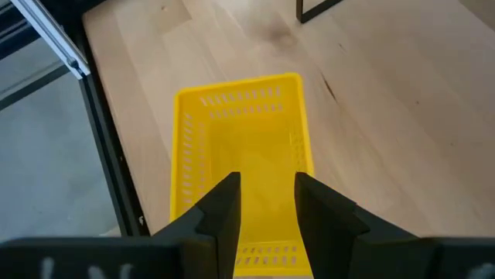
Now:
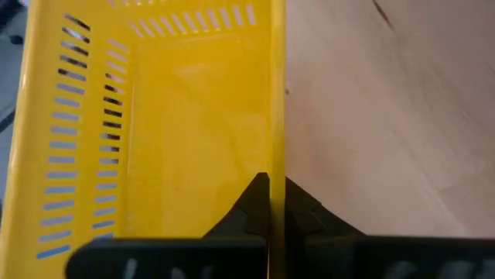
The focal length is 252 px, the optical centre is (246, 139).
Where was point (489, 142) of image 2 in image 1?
[397, 190]
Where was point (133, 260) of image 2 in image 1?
on the gripper
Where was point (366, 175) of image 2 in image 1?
hidden
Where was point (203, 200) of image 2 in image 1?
hidden
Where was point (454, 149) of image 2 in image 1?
[376, 192]
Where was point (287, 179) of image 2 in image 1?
on the gripper
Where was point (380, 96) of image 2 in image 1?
[330, 151]
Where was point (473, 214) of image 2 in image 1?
hidden
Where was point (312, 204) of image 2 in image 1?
on the gripper
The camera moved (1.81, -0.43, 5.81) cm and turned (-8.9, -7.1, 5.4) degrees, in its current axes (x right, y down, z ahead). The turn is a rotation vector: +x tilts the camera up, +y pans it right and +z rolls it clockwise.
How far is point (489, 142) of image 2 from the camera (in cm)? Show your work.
In image 1: (397, 190)
Lens distortion: small
With the camera's turn undone = (397, 190) rotated by (8.9, 7.1, -5.4) degrees = (443, 136)
Disparity in x = 443 − 489 = -46 px
Pixels from centre = 443 − 246 = 197 px
Depth = (focal length × move right − pixels from centre × move ahead) / disparity = (252 × 1.81 − 197 × 5.81) / (-46) = (456.12 − 1144.57) / (-46) = -688.45 / (-46) = 15.0 cm
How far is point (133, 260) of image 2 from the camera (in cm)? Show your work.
In image 1: it moves with the camera, so can't triangulate
Depth by eye ≈ 3.5 cm
